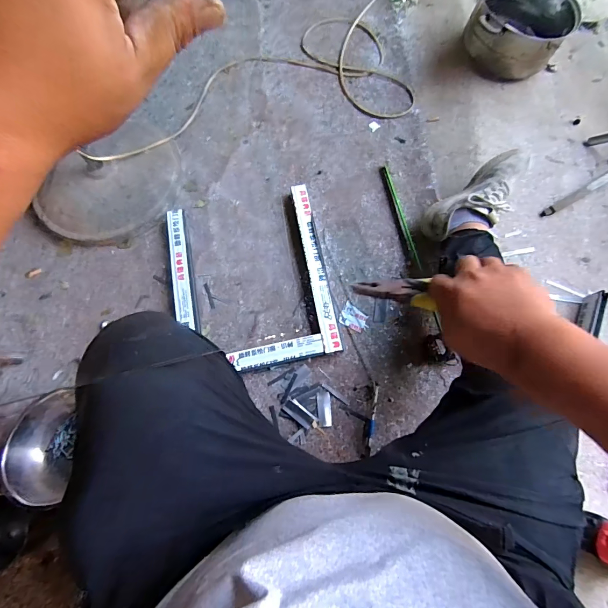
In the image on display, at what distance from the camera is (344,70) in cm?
117.1

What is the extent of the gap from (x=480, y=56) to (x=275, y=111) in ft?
2.080

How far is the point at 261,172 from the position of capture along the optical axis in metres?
1.060

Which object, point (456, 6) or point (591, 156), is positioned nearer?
point (591, 156)

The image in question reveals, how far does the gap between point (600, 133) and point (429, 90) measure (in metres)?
0.505

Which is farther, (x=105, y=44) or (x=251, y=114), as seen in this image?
(x=251, y=114)

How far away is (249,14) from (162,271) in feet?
3.299

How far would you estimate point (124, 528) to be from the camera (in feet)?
1.142

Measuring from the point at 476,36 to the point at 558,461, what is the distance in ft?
3.793

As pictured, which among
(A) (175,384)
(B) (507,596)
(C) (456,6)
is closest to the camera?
(B) (507,596)

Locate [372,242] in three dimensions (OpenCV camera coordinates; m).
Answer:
(0.187, -0.168, 0.973)

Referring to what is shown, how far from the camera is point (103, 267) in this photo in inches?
38.49

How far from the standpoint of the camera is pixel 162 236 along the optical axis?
39.22 inches

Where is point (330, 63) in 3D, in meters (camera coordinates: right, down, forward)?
(0.089, -0.804, 1.184)

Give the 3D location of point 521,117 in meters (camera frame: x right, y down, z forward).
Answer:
(0.646, -0.554, 1.053)

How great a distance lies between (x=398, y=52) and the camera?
119.2 centimetres

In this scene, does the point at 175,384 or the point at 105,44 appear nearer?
the point at 105,44

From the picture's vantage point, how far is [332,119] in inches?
43.49

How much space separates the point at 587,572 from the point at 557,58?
1.423m

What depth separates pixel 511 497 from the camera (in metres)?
0.448

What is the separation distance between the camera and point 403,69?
1159 mm

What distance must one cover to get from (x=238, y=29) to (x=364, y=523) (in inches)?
60.08

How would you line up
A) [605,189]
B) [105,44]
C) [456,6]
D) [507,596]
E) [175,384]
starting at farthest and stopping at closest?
[456,6]
[605,189]
[175,384]
[507,596]
[105,44]
